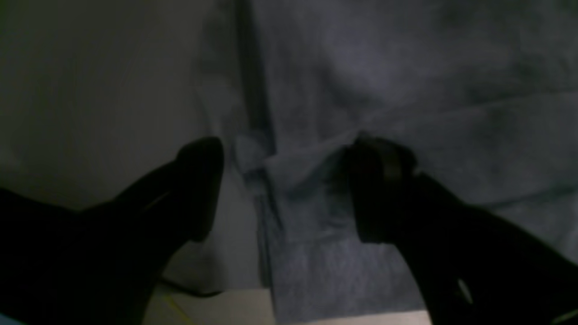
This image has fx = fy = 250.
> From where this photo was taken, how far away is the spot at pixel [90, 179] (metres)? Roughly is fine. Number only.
0.14
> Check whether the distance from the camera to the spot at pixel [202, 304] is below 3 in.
No.
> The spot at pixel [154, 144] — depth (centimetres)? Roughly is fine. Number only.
14
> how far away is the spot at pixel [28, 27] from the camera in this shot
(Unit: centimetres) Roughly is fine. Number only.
13
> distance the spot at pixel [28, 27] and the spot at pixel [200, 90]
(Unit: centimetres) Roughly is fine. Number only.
10
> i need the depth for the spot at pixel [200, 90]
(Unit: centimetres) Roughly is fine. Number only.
13
